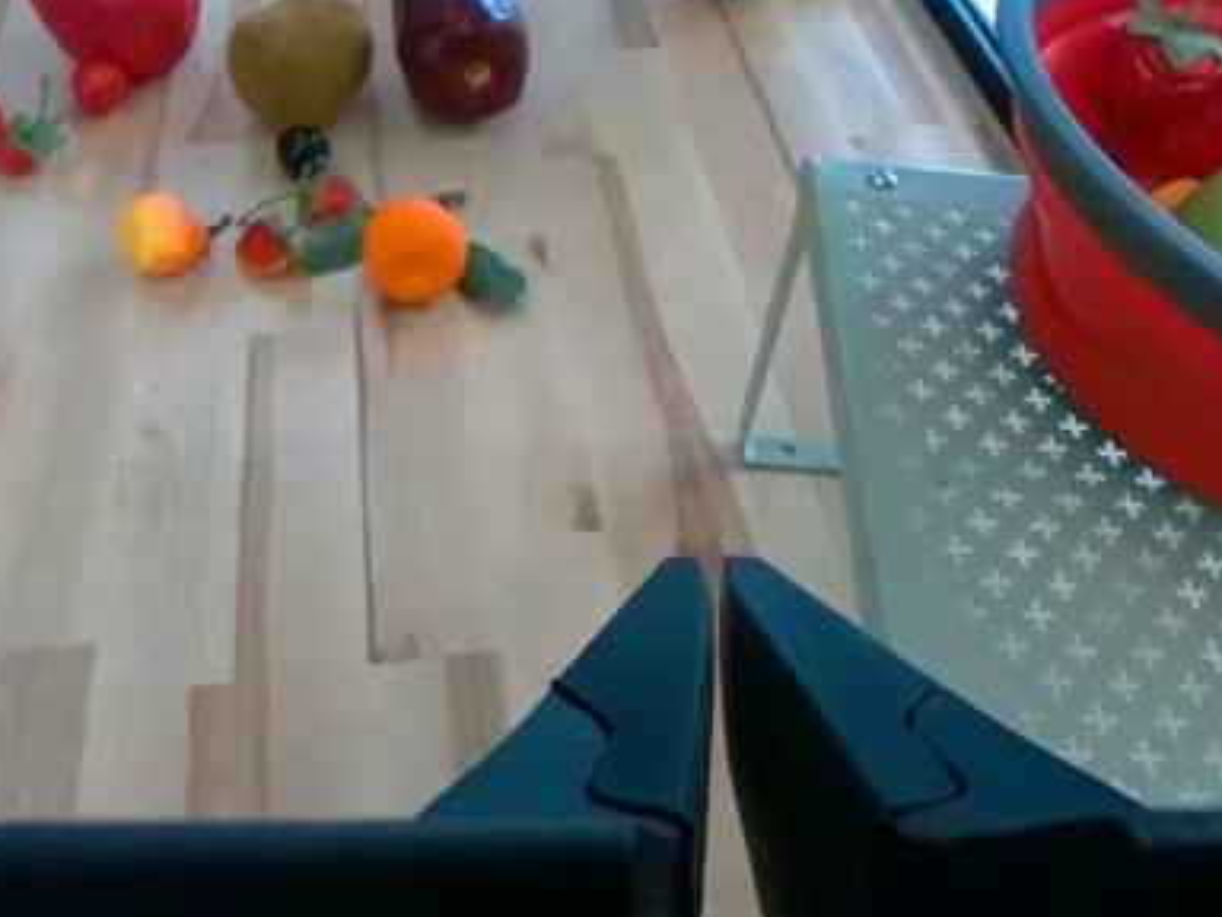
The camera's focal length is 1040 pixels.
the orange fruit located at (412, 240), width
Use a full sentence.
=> The width of the orange fruit located at (412, 240) is 4.2 centimeters.
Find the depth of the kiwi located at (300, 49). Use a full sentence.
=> Looking through the camera, the kiwi located at (300, 49) is about 47.7 centimeters away.
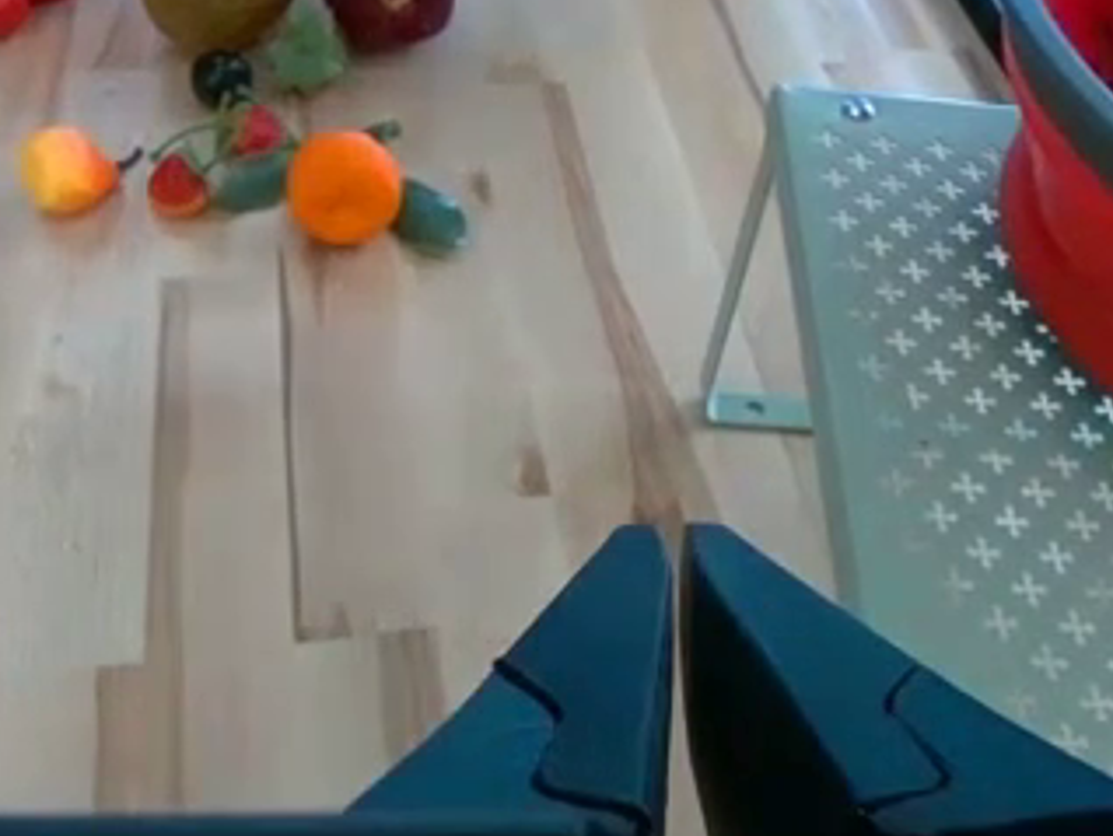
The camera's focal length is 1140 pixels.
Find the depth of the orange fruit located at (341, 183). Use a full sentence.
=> Looking through the camera, the orange fruit located at (341, 183) is about 42.6 centimeters away.
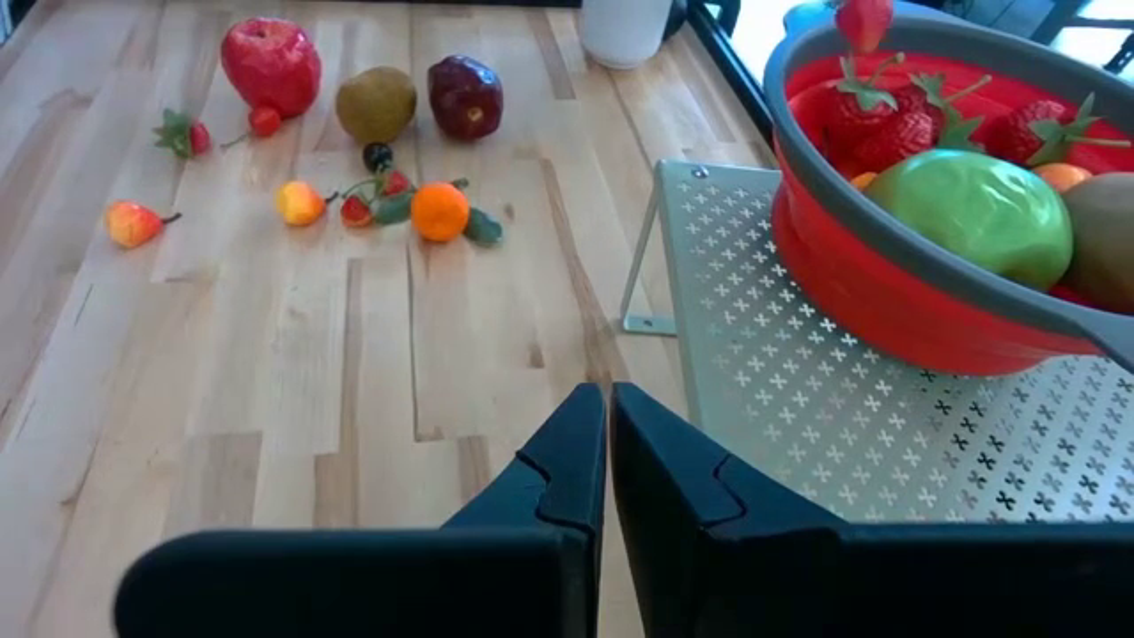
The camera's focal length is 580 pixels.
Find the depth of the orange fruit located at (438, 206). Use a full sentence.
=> Looking through the camera, the orange fruit located at (438, 206) is about 42.5 centimeters away.
